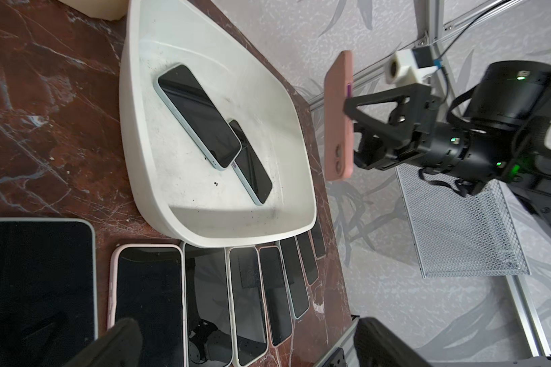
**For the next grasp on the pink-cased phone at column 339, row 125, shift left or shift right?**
right

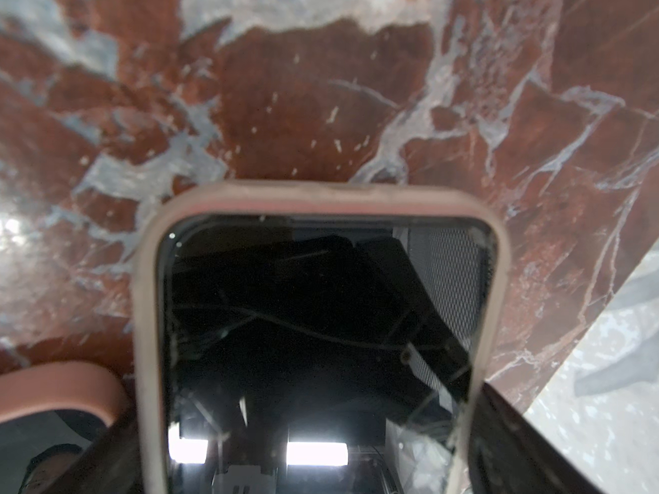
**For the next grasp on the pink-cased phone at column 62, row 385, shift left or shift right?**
left

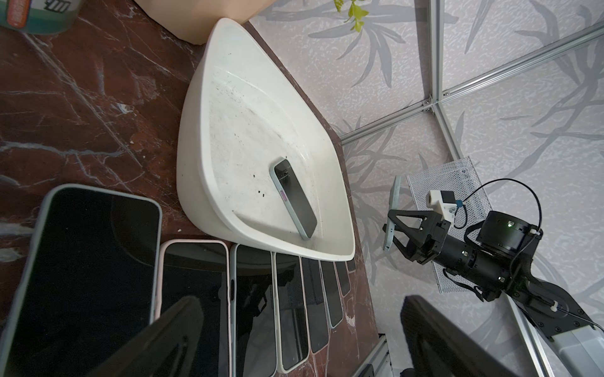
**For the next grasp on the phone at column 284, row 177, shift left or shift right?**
left

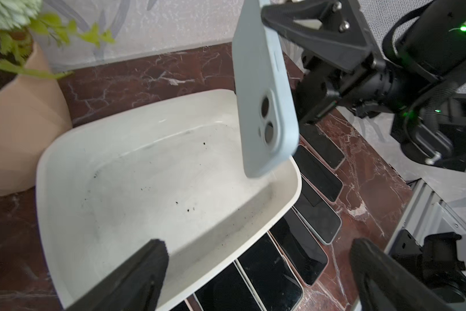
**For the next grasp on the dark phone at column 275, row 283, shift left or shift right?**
right

